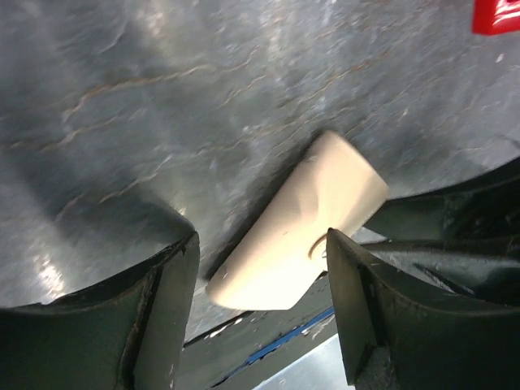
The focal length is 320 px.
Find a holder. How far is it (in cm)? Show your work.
Position in the image: (301, 222)
Edges: (239, 309), (361, 156)
Span in pixels = √((361 − 239)² + (309 − 156)²) = 196 px
Actual span ≈ 10.5 cm
Depth = focal length × actual span ÷ span in pixels = 320 × 10.5 ÷ 196 = 17.1 cm
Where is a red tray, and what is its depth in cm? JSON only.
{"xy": [498, 15], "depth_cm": 13.3}
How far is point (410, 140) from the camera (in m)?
0.216
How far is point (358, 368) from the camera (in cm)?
9.4
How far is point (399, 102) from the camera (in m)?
0.185
